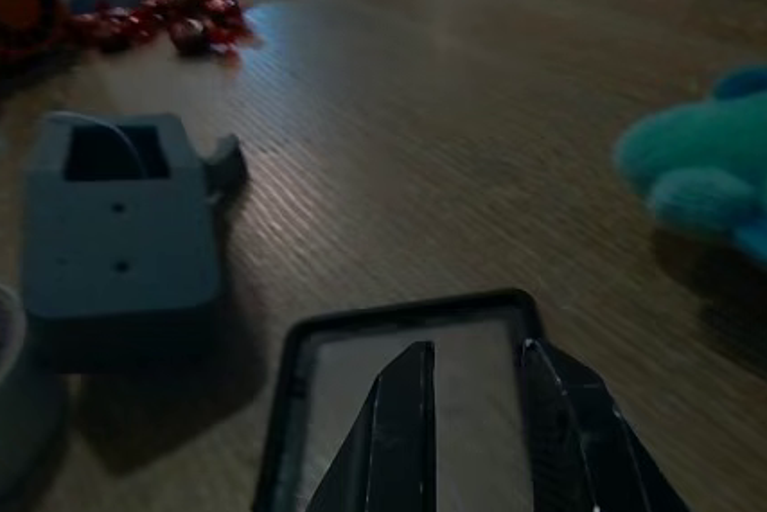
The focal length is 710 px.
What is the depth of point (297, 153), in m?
0.277
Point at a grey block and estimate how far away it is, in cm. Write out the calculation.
Position in the image: (121, 227)
Endpoints: (20, 241), (219, 245)
Size in the image = √((219 - 20)² + (245 - 241)²) = 199 px
Real size ≈ 4.8 cm
Distance from the camera = focal length × real size / size in the image = 710 × 4.8 / 199 = 17.1 cm
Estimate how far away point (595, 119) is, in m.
0.257
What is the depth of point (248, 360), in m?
0.194
